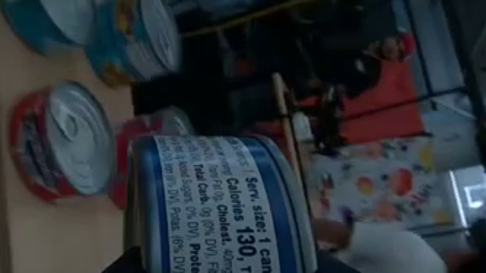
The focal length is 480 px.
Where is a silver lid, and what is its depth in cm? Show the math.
Pixel: (81, 139)
Edges: (61, 84), (100, 191)
Size in the image = √((100 − 61)² + (191 − 84)²) = 114 px
Real size ≈ 7.9 cm
Distance = focal length × real size ÷ size in the image = 480 × 7.9 ÷ 114 = 33.3 cm
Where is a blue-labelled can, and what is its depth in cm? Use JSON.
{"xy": [218, 218], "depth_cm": 9.2}
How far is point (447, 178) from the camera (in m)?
3.725
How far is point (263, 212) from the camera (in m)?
0.094
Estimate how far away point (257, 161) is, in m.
0.103
